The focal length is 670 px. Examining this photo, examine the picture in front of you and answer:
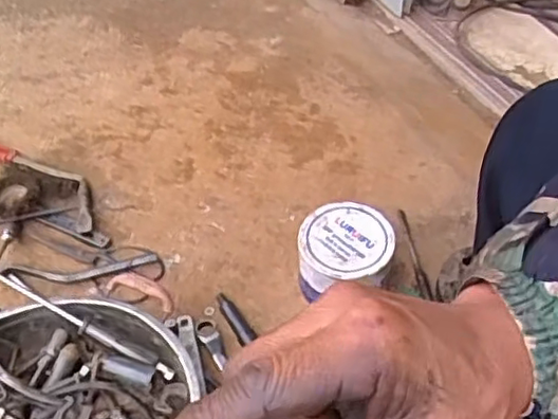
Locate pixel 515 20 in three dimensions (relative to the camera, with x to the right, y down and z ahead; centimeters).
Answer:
(53.4, -42.7, 148.3)

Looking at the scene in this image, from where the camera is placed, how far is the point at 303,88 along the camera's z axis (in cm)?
121.3

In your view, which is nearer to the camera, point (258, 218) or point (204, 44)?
point (258, 218)

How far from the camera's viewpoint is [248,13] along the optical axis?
142.1 centimetres

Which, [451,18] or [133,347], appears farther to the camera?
[451,18]

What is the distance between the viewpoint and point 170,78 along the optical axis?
1257mm

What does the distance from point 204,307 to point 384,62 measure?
26.30 inches

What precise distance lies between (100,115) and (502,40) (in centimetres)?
85.5

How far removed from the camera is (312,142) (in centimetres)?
112.1

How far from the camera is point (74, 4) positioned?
1450mm

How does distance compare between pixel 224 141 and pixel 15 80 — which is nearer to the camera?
pixel 224 141

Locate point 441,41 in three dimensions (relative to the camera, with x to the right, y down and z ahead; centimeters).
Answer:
(35.0, -36.1, 142.2)

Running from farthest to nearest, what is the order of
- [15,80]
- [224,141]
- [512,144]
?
1. [15,80]
2. [224,141]
3. [512,144]

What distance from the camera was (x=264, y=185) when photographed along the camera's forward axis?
3.481 ft

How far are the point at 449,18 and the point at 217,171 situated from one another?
0.72m

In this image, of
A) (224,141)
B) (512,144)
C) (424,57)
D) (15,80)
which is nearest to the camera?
(512,144)

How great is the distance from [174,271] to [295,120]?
363 mm

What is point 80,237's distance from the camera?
986 millimetres

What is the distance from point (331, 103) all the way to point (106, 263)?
486mm

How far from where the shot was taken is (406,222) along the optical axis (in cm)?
99.0

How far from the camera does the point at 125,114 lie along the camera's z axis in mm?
1193

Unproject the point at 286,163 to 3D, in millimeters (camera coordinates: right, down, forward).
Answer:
(13, -75, 1096)

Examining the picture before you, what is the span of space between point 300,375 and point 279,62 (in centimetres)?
110.5
